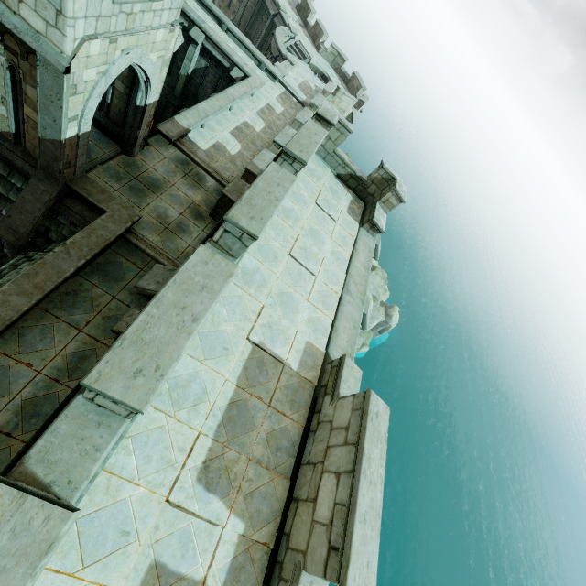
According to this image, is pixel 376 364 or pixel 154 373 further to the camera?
pixel 376 364

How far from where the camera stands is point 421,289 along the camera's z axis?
246 ft

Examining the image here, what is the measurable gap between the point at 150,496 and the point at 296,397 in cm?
269

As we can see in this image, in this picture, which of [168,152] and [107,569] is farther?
[168,152]

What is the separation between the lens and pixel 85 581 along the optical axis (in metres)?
3.04

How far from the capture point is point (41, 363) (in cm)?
720

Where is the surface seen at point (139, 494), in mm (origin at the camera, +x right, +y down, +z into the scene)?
(-1878, 2472, 3588)

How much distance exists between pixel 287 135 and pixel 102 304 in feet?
41.1

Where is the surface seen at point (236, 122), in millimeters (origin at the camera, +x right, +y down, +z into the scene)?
(-3237, -9817, 16844)

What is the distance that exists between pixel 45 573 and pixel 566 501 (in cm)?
10649

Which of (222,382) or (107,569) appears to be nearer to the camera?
(107,569)

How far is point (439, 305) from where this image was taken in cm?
7744

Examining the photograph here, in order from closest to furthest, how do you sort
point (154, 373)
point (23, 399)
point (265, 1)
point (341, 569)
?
point (154, 373) → point (341, 569) → point (23, 399) → point (265, 1)

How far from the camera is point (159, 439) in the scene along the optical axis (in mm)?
3969

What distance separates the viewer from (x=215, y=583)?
3678 mm

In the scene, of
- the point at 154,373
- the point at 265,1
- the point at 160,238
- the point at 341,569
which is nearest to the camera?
the point at 154,373

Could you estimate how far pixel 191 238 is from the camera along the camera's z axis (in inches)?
445

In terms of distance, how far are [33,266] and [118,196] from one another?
3.96m

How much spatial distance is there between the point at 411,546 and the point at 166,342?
2417 inches

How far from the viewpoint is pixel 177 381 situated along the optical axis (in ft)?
14.4

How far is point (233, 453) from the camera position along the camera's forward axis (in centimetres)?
443

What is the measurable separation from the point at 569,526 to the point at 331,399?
103 meters

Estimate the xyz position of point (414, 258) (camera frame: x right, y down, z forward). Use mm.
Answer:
(30692, -8687, 74125)
